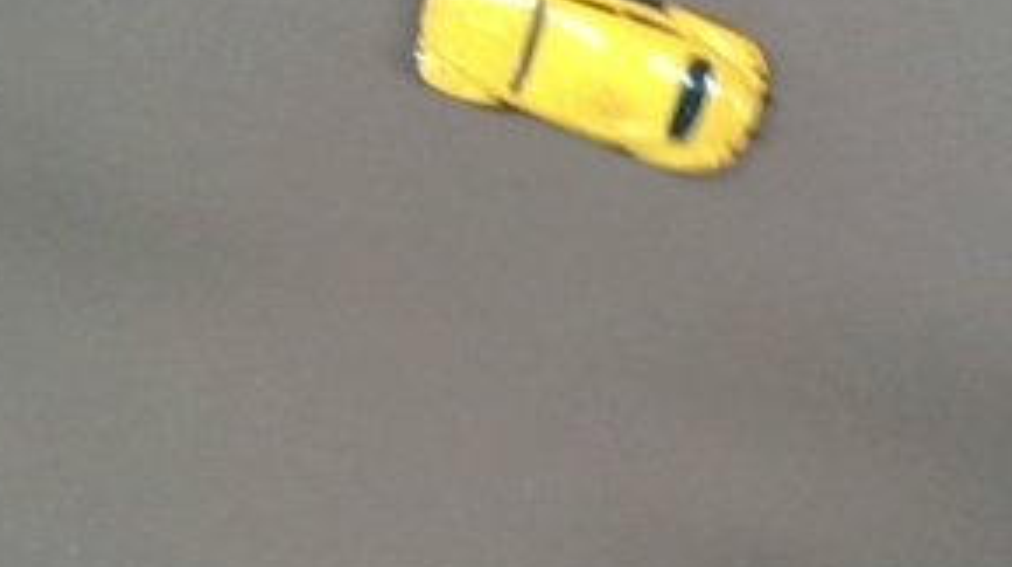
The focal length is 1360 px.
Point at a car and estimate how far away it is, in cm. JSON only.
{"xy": [593, 61], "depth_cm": 39.4}
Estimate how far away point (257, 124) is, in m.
0.442
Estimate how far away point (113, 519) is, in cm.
47.8
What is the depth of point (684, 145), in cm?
40.6
